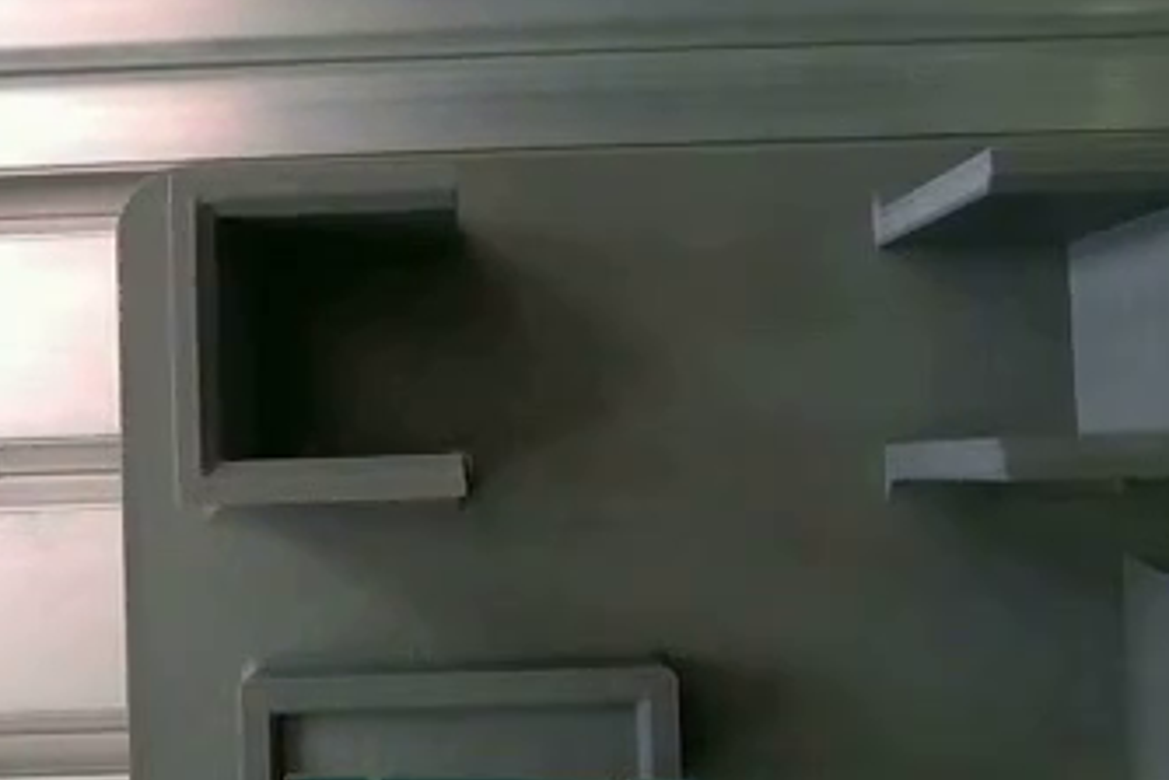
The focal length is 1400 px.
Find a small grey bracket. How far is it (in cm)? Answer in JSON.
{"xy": [1167, 327], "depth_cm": 17.4}
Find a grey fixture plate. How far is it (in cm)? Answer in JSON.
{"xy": [677, 362], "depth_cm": 19.7}
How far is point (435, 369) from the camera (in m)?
0.197
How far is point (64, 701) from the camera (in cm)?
20.3
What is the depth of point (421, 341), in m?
0.197
